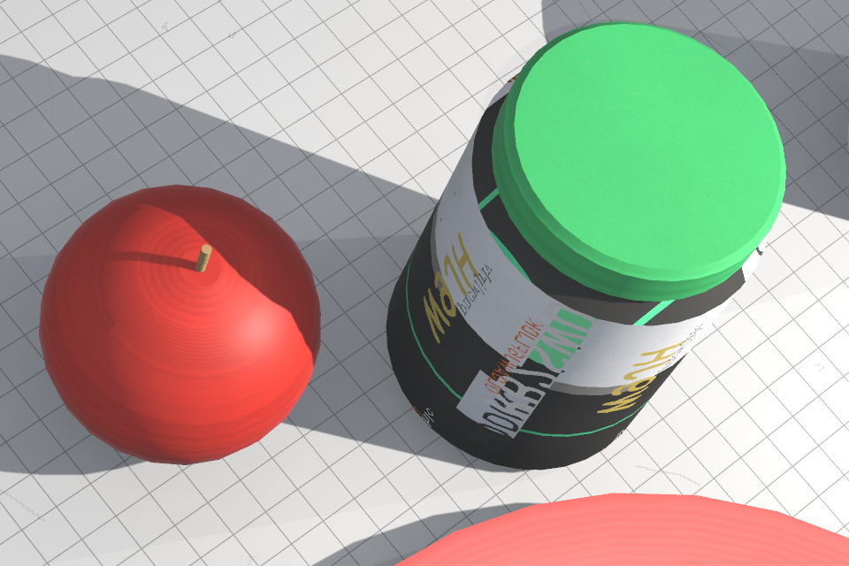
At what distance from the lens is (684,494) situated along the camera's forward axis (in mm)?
622

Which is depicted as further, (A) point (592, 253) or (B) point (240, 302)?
(B) point (240, 302)

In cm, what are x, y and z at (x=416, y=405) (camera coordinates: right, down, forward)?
(-0.2, 3.3, 62.9)

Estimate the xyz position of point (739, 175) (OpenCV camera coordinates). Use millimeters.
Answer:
(74, -25, 550)

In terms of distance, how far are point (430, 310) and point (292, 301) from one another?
0.131 ft

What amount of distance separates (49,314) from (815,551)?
0.213 m

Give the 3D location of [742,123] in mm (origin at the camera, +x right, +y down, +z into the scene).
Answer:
(76, -38, 557)

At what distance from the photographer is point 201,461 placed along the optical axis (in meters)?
0.590

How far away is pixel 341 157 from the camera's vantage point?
2.187 ft

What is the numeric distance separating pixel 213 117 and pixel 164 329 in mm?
117

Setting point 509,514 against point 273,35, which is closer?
point 509,514

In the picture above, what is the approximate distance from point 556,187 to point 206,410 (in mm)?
104

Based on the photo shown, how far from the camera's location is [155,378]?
1.847ft

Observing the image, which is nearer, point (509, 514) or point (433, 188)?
point (509, 514)

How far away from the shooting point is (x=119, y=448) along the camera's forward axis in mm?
586

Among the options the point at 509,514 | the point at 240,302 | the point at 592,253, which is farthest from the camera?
the point at 509,514

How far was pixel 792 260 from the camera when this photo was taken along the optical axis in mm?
687

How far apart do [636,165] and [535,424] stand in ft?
0.292

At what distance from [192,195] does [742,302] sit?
0.588ft

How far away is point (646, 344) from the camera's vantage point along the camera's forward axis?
1.840 ft

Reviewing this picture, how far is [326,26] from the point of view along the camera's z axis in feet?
2.247

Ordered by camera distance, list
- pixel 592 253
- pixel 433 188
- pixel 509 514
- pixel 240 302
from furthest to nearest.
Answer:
pixel 433 188 > pixel 509 514 > pixel 240 302 > pixel 592 253

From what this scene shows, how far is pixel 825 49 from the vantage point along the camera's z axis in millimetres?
724
